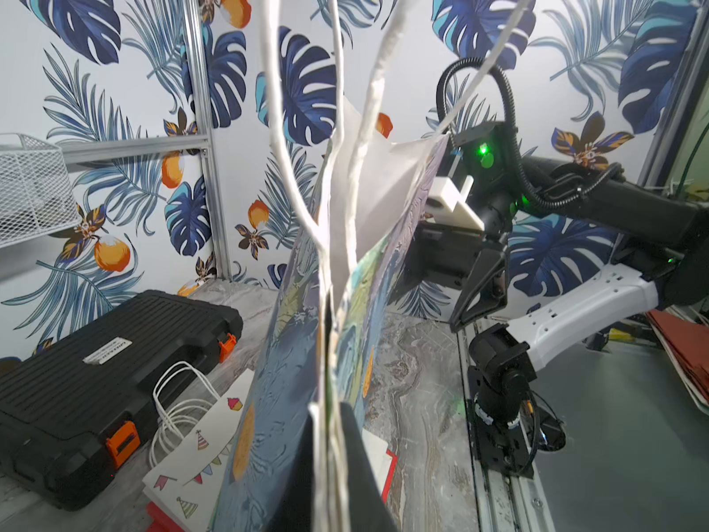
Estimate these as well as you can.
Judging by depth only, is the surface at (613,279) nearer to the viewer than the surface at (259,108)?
yep
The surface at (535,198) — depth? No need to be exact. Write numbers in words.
thirty-five centimetres
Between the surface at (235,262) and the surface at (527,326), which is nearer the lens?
the surface at (527,326)
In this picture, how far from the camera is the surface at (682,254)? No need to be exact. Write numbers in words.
forty-two centimetres
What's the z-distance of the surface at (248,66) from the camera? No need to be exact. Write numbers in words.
seventy-two centimetres
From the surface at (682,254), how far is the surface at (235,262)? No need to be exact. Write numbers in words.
one hundred centimetres
